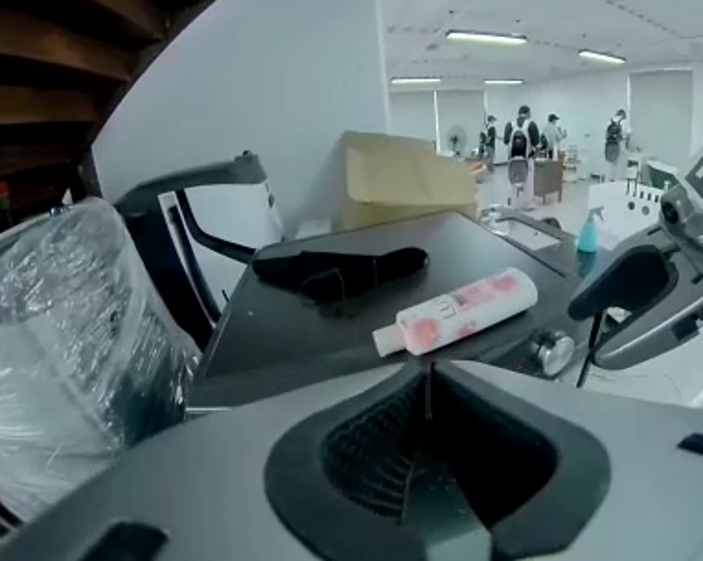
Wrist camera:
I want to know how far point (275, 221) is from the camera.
About 4.3 feet from the camera.
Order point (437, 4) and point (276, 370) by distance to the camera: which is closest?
I'd say point (276, 370).
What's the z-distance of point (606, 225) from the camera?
8.0 feet from the camera.
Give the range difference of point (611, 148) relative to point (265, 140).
My estimate is 5.2 feet.
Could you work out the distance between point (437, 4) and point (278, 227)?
They're about 9.8 feet apart.
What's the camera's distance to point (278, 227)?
Roughly 4.4 feet.
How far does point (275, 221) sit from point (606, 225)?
Approximately 12.0 feet.
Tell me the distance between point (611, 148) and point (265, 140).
Around 17.2 feet, point to point.
